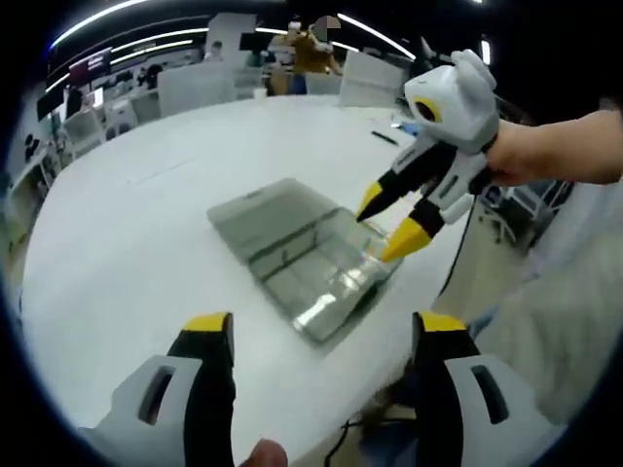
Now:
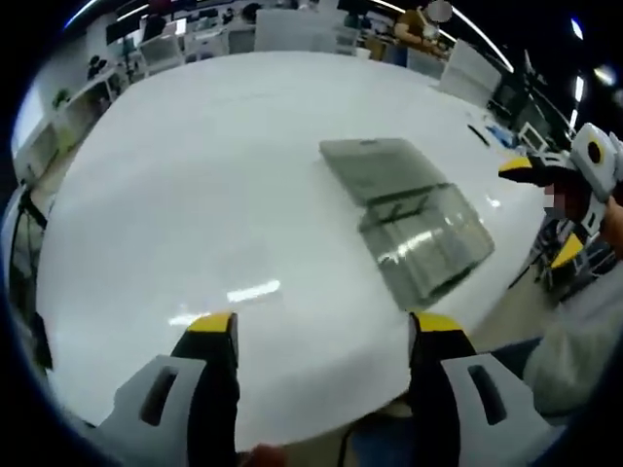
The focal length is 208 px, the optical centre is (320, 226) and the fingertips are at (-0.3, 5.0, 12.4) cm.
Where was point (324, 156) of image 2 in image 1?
[213, 223]
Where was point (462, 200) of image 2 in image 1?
[356, 220]
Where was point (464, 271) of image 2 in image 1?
[373, 289]
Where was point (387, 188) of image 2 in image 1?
[271, 237]
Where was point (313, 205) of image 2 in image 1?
[212, 273]
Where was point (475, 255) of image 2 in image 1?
[385, 267]
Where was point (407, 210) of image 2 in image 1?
[300, 250]
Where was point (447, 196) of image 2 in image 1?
[339, 220]
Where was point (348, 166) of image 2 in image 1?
[233, 227]
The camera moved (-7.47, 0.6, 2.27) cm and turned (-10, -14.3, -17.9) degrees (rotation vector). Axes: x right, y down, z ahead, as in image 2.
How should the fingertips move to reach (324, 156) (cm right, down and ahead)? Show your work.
In image 1: (213, 223)
Lens distortion: too large to triangulate
Estimated depth: about 26.8 cm
Right of the camera: about 0.6 cm
Down from the camera: about -9.4 cm
From the fingertips = (right, down, depth) - fingertips = (0.6, -9.4, 26.8) - (-0.3, 5.0, 12.4) = (0.9, -14.4, 14.4) cm
Would closing now pinch that exact spot? no
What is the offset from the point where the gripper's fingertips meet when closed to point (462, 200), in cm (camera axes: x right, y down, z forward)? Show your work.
In image 1: (356, 220)
Lens distortion: too large to triangulate
Estimated depth: about 24.4 cm
Right of the camera: about 20.4 cm
Down from the camera: about -3.6 cm
From the fingertips = (right, down, depth) - fingertips = (20.4, -3.6, 24.4) - (-0.3, 5.0, 12.4) = (20.7, -8.6, 12.0) cm
Would closing now pinch that exact spot? no
